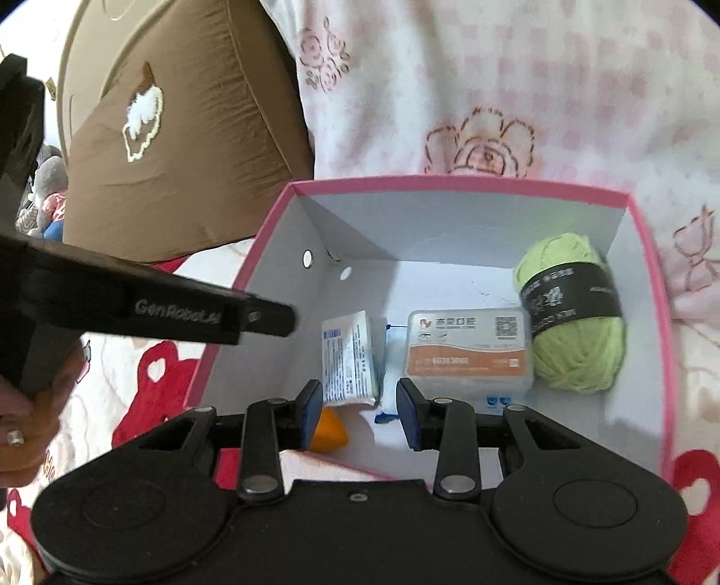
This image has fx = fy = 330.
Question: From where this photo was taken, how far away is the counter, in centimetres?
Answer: I'd need a view that shows the counter, and this one doesn't.

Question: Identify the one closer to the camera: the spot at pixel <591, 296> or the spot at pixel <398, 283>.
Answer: Looks like the spot at pixel <591, 296>.

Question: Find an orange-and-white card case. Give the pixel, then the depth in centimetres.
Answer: <468, 351>, 21.2 cm

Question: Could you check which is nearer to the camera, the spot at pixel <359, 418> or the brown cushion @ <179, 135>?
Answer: The spot at pixel <359, 418> is closer.

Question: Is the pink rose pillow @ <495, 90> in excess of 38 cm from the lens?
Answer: nope

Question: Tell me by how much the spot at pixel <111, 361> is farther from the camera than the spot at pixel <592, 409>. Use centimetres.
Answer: The spot at pixel <111, 361> is 18.6 cm farther back.

